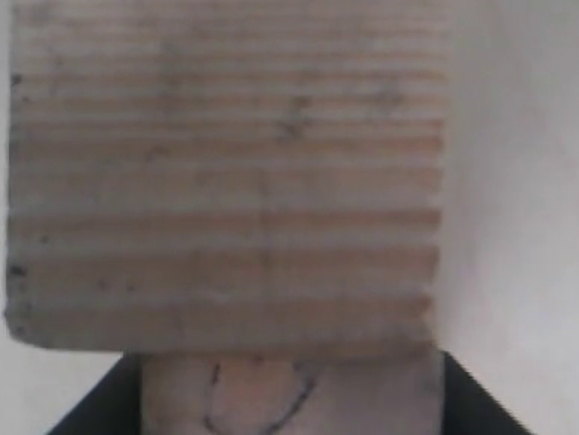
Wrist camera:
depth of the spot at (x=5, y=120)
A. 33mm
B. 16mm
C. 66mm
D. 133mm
D
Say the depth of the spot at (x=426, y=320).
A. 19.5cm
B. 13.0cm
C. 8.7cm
C
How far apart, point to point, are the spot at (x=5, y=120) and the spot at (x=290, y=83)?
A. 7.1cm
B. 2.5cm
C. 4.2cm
A
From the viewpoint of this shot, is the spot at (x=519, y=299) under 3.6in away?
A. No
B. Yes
A
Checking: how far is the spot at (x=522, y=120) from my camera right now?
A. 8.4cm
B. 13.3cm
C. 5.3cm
B
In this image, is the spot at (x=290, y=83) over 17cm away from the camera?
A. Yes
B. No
B
